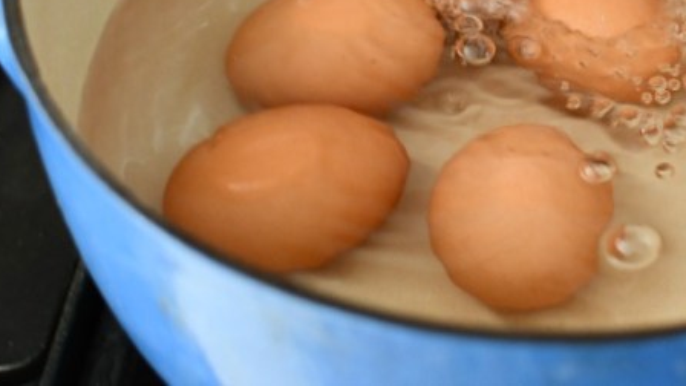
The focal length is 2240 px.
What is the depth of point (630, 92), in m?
0.59
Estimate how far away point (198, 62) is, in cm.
60.9
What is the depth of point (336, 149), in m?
0.54
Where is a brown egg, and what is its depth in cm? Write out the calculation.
Position in the image: (287, 187)
Endpoints: (166, 209), (406, 166)
Apparent size = √((406 − 166)² + (209 − 166)²) = 244 px
True size ≈ 5.8 cm
Depth = focal length × true size ÷ apparent size = 2240 × 5.8 ÷ 244 = 53.2 cm
